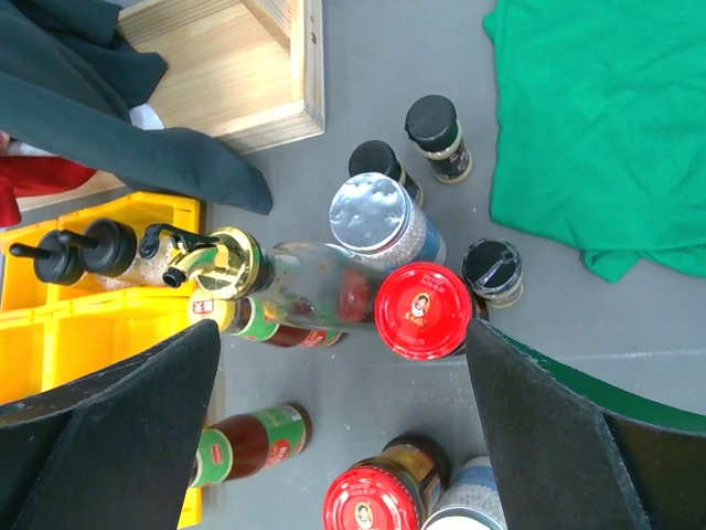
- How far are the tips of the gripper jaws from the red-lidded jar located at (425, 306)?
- 147 mm.
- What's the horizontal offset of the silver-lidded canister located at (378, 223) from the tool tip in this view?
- Right by 22 mm.
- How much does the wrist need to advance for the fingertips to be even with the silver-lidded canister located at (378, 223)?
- 132 mm.
